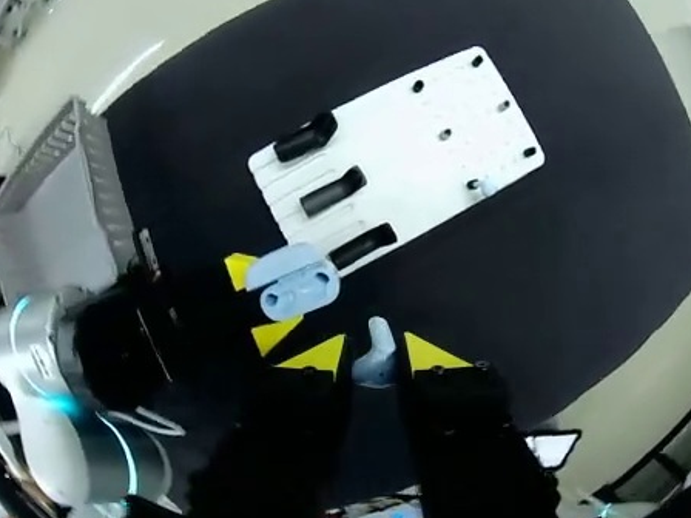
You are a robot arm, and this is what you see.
Input: Please determine whether the spot at pixel 599,452 is closer to the camera than the spot at pixel 387,28. Return a boolean.
Output: False
Input: What's the distance to the spot at pixel 397,205 from the camera position in m?
Output: 0.324
Input: Let me know the depth of the spot at pixel 122,205. I need it in m.
Output: 0.345
Input: Estimate the camera's range to the spot at pixel 298,94. I need it in m.
Output: 0.320
